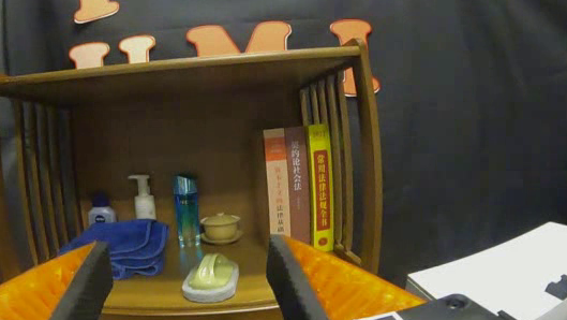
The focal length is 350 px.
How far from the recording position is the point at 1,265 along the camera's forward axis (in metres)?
0.404

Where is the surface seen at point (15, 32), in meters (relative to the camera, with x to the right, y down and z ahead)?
(-1.072, -0.575, 1.028)

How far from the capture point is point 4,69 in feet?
3.358

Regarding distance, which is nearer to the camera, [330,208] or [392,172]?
[330,208]

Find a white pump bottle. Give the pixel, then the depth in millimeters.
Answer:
[143, 198], 781 millimeters

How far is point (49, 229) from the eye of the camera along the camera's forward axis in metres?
0.600

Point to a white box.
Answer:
[523, 276]

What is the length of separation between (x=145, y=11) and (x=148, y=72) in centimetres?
89.3

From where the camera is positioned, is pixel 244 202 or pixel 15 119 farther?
pixel 244 202

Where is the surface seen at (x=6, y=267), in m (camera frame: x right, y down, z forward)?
(-0.414, 0.224, 0.408)

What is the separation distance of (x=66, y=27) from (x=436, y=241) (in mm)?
1842

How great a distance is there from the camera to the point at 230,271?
0.573 meters

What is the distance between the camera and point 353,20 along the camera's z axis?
1.280 m

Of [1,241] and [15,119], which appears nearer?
[1,241]

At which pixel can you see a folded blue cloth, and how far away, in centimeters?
[124, 244], 60.4 centimeters

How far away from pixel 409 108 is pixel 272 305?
42.69 inches

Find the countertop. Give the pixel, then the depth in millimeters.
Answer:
(149, 294), 527 millimeters

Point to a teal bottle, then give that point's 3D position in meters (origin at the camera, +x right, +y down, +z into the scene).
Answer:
(187, 209), at (-0.217, 0.137, 0.787)

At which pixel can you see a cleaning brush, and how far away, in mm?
(211, 278), 531 mm

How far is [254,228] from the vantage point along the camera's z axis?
875mm

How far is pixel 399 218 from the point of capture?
1.357 meters

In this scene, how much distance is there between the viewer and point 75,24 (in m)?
1.088

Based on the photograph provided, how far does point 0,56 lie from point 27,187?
3.191 ft
